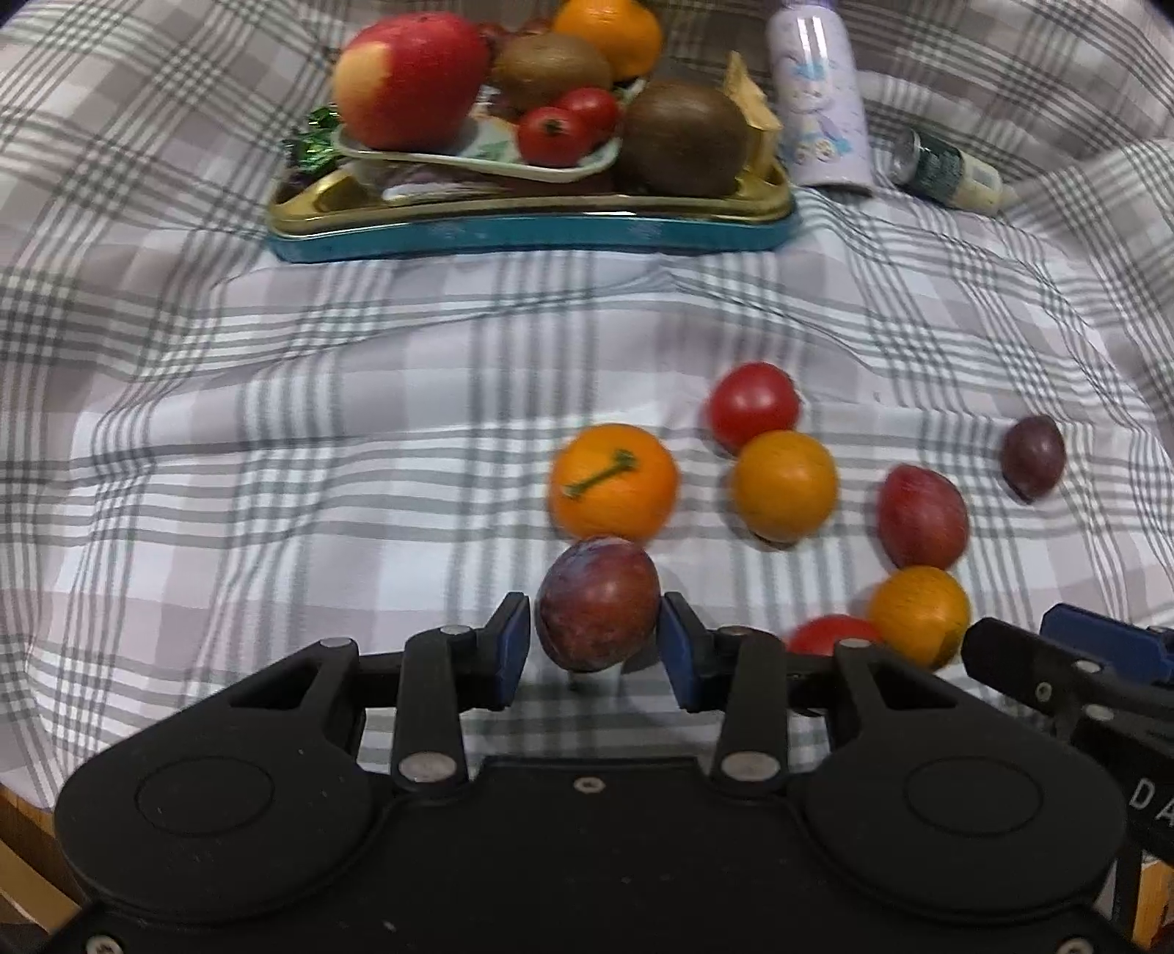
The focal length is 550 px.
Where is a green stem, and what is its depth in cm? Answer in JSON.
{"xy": [625, 461], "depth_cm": 17.1}
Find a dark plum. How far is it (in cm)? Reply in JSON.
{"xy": [599, 602], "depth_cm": 13.3}
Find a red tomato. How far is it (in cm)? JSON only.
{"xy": [750, 406], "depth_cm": 19.6}
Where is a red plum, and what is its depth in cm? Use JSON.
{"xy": [921, 515], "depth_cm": 17.5}
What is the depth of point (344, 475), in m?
0.19
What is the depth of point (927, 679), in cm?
7.7
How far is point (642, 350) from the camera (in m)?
0.22
